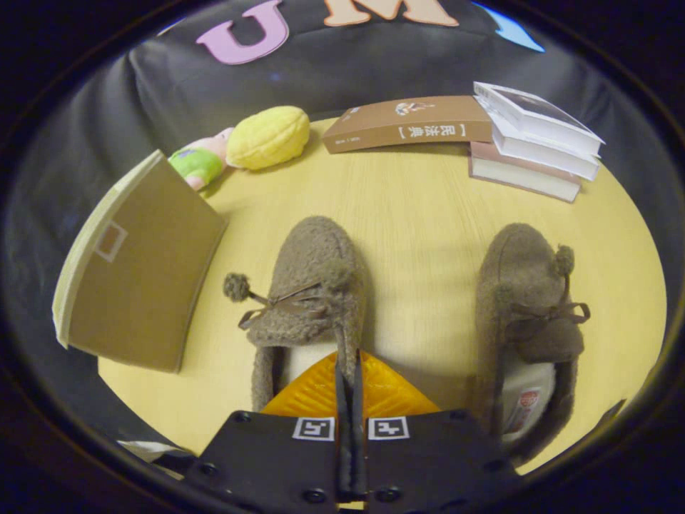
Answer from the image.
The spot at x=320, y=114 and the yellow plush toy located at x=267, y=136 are 37.0 cm apart.
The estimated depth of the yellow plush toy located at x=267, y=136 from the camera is 33.0 cm.
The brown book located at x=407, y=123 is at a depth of 28.2 cm.
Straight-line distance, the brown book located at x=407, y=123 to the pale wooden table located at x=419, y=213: 16.9 cm.
